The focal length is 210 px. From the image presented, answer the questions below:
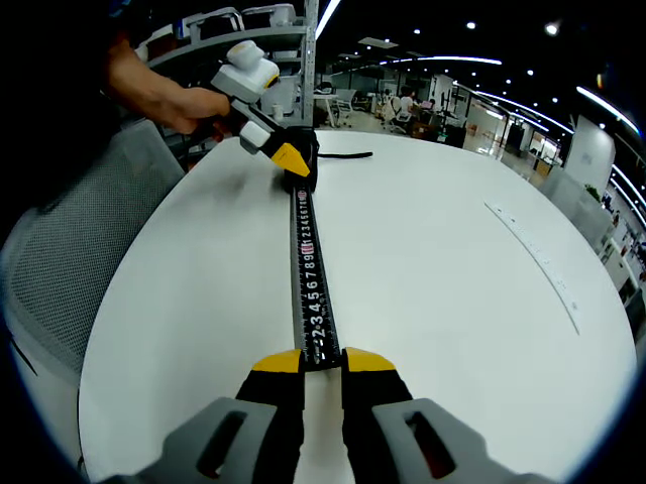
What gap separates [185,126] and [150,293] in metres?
0.205

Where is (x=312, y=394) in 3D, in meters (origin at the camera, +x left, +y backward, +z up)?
(0.009, -0.110, -0.090)

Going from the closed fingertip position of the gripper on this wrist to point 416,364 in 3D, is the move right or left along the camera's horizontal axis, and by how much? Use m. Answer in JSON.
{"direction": "right", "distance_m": 0.058}

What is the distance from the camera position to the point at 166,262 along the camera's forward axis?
0.179 m

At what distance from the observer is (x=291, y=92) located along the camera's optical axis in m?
0.995

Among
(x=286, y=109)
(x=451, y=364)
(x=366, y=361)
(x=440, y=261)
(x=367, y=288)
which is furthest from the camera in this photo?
(x=286, y=109)

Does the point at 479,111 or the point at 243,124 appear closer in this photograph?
the point at 243,124

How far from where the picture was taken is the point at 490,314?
0.152 metres

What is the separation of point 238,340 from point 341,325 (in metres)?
0.076

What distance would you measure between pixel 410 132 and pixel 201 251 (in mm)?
5024

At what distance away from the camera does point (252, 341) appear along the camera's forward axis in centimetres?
13.4

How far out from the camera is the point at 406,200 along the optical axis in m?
0.289

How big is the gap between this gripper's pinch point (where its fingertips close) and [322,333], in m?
0.012

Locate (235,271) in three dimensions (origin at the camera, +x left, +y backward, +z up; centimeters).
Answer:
(8.3, -17.9, -2.0)

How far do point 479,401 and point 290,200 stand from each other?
29.3 centimetres

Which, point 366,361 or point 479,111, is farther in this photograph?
point 479,111

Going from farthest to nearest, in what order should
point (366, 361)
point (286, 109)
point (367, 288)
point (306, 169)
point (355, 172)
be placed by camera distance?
point (286, 109)
point (355, 172)
point (306, 169)
point (367, 288)
point (366, 361)

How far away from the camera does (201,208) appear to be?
25.4 centimetres

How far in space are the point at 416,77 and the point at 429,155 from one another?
6.231 m

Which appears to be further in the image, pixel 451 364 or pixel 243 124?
pixel 243 124

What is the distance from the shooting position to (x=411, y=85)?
14.045 feet

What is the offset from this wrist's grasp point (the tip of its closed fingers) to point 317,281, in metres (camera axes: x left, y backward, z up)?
(0.012, -0.038, 0.037)

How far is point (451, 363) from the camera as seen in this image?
123mm

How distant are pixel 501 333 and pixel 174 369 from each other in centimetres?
27.3

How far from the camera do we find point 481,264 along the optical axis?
7.87 inches

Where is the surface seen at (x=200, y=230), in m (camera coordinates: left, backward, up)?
(0.150, -0.219, 0.023)

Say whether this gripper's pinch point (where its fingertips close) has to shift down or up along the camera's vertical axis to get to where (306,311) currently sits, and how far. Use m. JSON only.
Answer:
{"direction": "up", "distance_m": 0.019}
